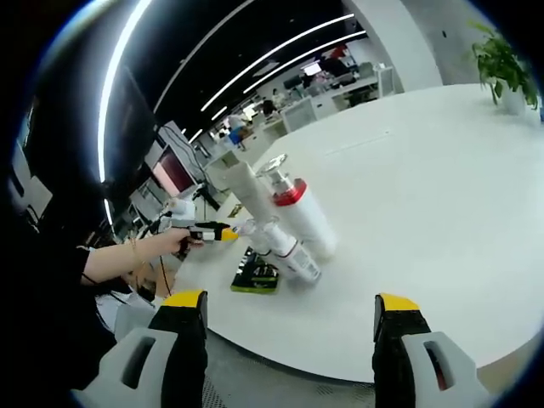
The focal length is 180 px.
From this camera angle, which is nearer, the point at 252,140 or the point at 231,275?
the point at 231,275

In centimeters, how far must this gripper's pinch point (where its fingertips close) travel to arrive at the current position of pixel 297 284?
15.0

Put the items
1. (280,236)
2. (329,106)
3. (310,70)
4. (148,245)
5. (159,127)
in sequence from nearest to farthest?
(280,236) < (148,245) < (159,127) < (329,106) < (310,70)

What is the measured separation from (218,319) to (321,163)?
1.641 ft

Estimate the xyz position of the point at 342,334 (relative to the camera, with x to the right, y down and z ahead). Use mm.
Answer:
(71, 146, 169)

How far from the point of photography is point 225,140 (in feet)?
9.971

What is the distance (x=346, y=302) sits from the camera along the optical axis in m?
0.200

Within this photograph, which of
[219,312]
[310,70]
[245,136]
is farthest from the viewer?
[310,70]

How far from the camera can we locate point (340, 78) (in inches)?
101.18

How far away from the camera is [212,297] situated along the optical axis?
0.345m

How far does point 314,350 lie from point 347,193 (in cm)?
30.2

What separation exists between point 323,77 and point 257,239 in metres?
5.208

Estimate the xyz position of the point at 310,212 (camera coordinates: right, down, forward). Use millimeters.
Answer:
(34, 1, 219)

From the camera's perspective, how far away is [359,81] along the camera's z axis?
7.000 feet

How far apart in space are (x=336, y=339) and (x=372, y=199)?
249mm

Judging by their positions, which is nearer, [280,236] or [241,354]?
[280,236]

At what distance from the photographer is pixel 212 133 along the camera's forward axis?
15.920ft

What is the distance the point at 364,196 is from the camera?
32.7 centimetres

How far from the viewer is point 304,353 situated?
17.2 centimetres

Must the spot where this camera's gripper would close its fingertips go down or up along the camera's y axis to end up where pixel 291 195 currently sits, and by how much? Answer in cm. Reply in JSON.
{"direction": "up", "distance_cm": 7.5}

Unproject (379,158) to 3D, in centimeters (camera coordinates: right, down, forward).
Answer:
(24.0, -13.3, 38.7)

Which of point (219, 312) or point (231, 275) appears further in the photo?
point (231, 275)

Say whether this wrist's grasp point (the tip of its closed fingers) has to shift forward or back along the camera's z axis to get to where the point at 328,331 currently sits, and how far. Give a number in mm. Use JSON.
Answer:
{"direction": "forward", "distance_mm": 54}

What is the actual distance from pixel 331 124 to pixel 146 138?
2.812ft

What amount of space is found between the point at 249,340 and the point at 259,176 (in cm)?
24.3

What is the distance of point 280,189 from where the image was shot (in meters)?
0.210

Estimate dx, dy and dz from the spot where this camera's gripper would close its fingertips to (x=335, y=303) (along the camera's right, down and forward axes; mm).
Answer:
(58, 65, 80)
